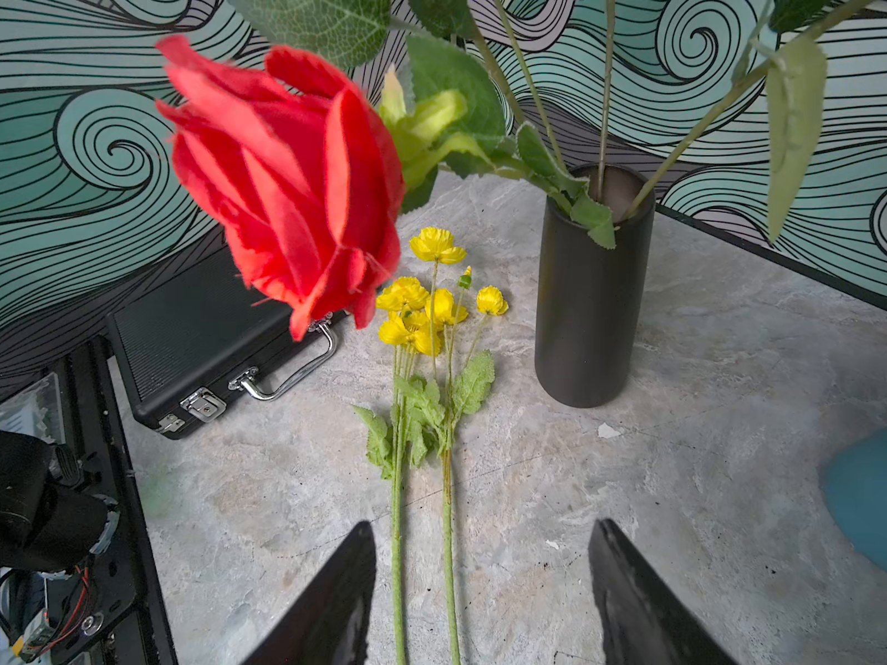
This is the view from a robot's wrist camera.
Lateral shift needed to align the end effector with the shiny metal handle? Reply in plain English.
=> The lateral shift required before the jaws line up with the shiny metal handle is 275 mm left.
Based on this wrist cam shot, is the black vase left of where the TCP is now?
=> No.
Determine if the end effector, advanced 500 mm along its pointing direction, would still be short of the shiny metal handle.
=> No.
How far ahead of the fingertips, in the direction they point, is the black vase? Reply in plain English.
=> Along where the gripper points, the separation between its tips and the black vase is 198 mm.
